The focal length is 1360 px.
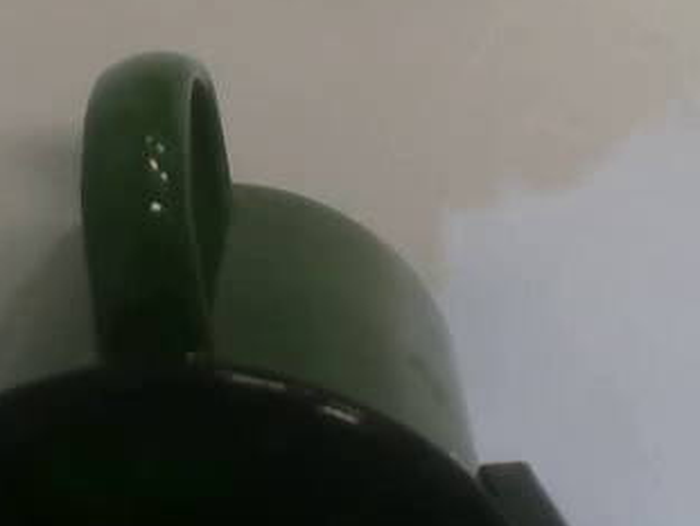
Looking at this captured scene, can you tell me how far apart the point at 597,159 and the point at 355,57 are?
4.8 cm

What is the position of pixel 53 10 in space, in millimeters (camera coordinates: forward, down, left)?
(254, -47, 55)

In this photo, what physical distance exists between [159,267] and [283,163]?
118 mm

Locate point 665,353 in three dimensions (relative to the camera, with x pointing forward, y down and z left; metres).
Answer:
(0.260, 0.017, -0.058)

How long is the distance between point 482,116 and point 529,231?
0.076ft

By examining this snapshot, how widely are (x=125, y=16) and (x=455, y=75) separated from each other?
6.2cm

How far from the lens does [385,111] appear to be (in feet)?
0.836

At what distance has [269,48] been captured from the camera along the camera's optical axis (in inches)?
9.99

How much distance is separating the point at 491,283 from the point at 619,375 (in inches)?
1.17

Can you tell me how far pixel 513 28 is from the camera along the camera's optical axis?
252 millimetres

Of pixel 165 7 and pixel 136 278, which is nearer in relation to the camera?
pixel 136 278

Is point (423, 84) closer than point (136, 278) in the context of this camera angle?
No

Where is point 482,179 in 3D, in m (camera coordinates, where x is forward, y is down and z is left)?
(0.256, -0.015, -0.024)

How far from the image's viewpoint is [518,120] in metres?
0.254

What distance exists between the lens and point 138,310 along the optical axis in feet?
0.458

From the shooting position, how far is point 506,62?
0.253m

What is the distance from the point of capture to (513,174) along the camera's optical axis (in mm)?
256

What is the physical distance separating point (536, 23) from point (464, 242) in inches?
1.63

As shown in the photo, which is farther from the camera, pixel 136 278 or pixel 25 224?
pixel 25 224

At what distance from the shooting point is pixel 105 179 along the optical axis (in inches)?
5.65

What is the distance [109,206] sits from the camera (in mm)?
142
